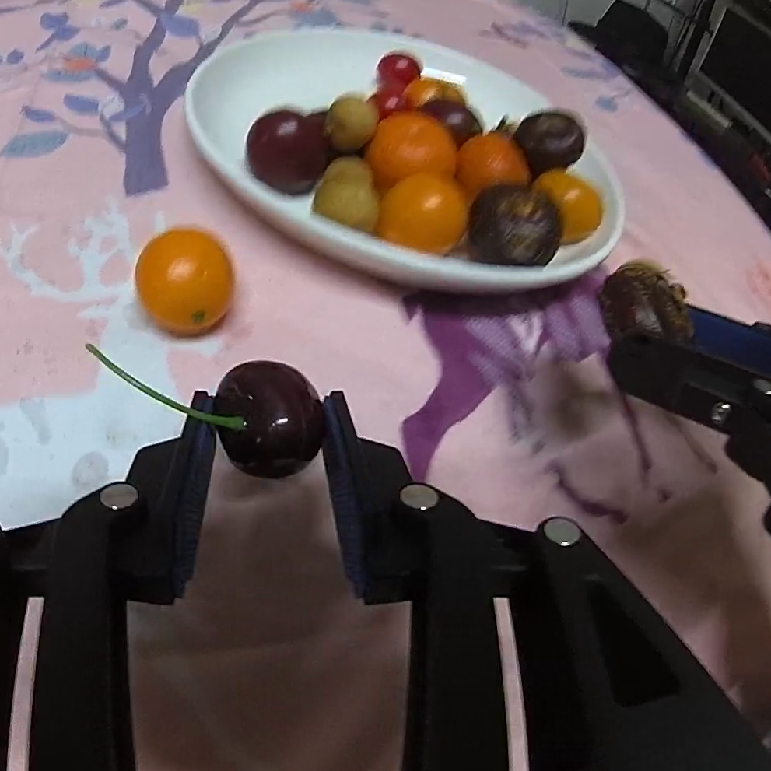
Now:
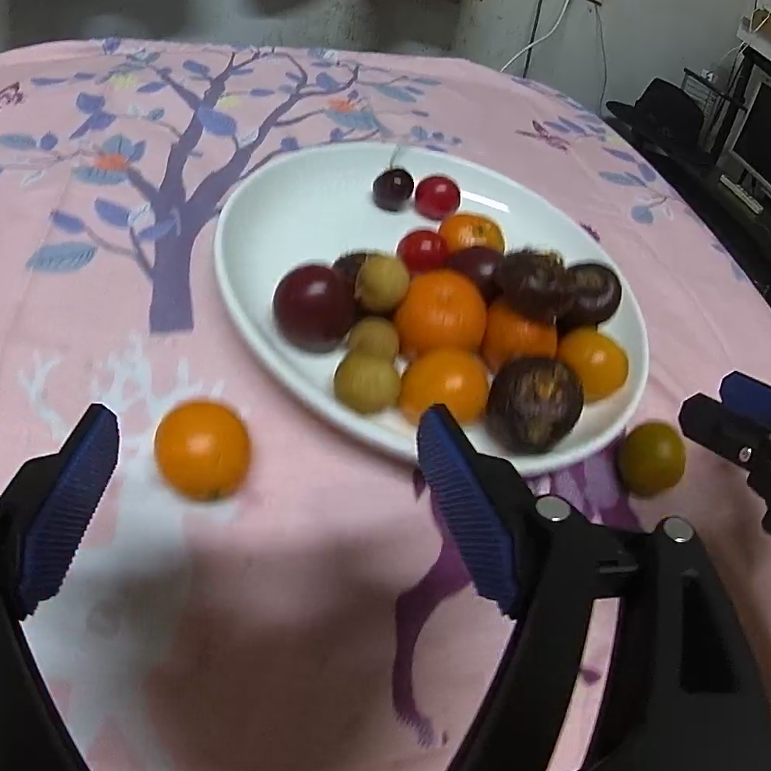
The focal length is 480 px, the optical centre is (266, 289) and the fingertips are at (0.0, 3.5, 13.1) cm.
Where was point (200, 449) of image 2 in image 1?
[182, 274]
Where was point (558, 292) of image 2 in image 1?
[524, 133]
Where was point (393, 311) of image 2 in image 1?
[364, 147]
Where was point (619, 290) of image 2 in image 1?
[583, 137]
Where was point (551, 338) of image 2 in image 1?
[523, 171]
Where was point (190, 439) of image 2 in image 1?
[172, 265]
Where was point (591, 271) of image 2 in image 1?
[554, 118]
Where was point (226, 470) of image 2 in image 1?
[211, 288]
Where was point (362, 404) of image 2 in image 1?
[345, 220]
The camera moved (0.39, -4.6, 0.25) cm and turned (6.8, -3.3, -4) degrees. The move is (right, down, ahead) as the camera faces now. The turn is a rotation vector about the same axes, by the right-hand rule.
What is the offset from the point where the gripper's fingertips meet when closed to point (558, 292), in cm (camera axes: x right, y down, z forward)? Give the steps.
Match in image 1: (524, 133)
Lens distortion: too large to triangulate
Depth by eye ~ 18.7 cm
Right of the camera ~ 13.1 cm
Down from the camera ~ 0.1 cm
From the fingertips = (right, down, depth) - fingertips = (13.1, 0.1, 18.7) - (0.0, 3.5, 13.1) = (13.1, -3.4, 5.6) cm
Between the fingers? no
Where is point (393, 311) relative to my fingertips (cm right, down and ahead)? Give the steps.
Match in image 1: (364, 147)
Lens distortion: small
Without the rotation = (364, 147) rotated by (-6.8, 3.3, 4) degrees = (398, 214)
Parallax in y = 214 - 311 = -97 px
Pixels from centre = 214 - 289 = -75 px
Depth = (focal length * move down - pixels from centre * move ahead) / parallax = (480 * (-4.6) - (-75) * 0.25) / (-97) = (-2208 - (-18.75)) / (-97) = -2189.25 / (-97) = 22.6 cm
Right of the camera = (x - centre x) * depth / focal length = (393 - 266) * 22.6 / 480 = 6.0 cm
Down from the camera = (y - centre y) * depth / focal length = (311 - 289) * 22.6 / 480 = 1.0 cm
From the fingertips = (right, down, depth) - fingertips = (6.0, 1.0, 22.6) - (0.0, 3.5, 13.1) = (6.0, -2.5, 9.5) cm
Between the fingers? no
